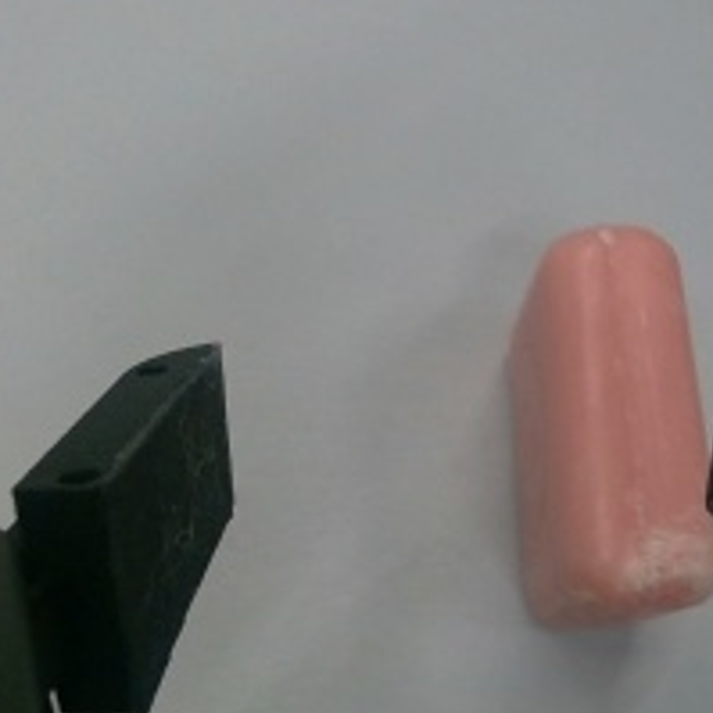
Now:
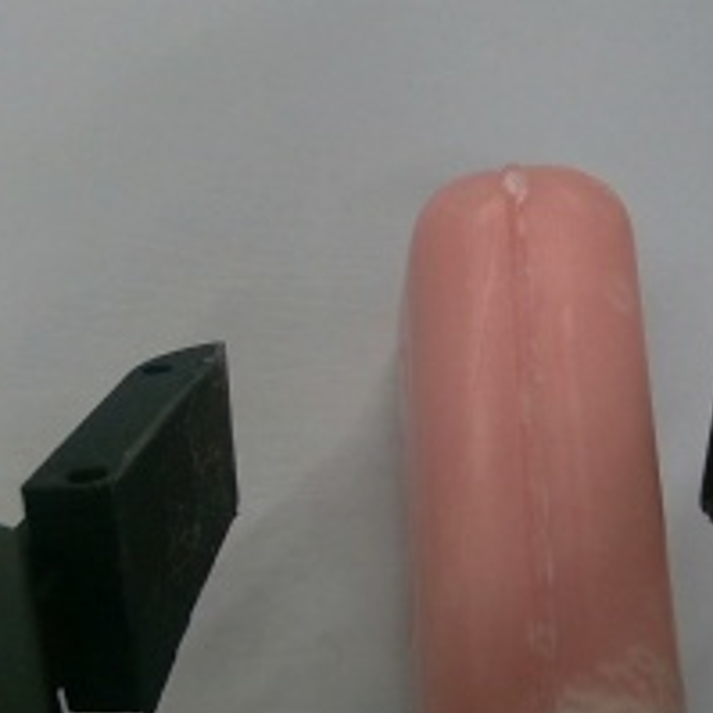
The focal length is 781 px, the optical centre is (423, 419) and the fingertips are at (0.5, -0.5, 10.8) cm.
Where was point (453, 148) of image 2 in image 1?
[539, 219]
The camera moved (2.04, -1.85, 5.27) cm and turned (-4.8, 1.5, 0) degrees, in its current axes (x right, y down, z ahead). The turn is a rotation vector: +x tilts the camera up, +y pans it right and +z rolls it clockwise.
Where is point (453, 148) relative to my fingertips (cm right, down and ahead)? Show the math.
Match in image 1: (539, 219)
Lens distortion: small
Without the rotation = (539, 219) rotated by (4.8, -1.5, 0) degrees = (521, 148)
Disparity in x = 521 - 453 = 68 px
Pixels from centre = 521 - 423 = 98 px
Depth = (focal length * move right - pixels from centre * move ahead) / disparity = (781 * 2.04 - 98 * 5.27) / 68 = (1593.24 - 516.46) / 68 = 1076.78 / 68 = 15.8 cm
Right of the camera = (x - centre x) * depth / focal length = (453 - 423) * 15.8 / 781 = 0.6 cm
Down from the camera = (y - centre y) * depth / focal length = (148 - 419) * 15.8 / 781 = -5.5 cm
From the fingertips = (right, down, depth) - fingertips = (0.6, -5.5, 15.8) - (0.5, -0.5, 10.8) = (0.1, -5.0, 5.0) cm
If I closed now, would that point be between the fingertips? no
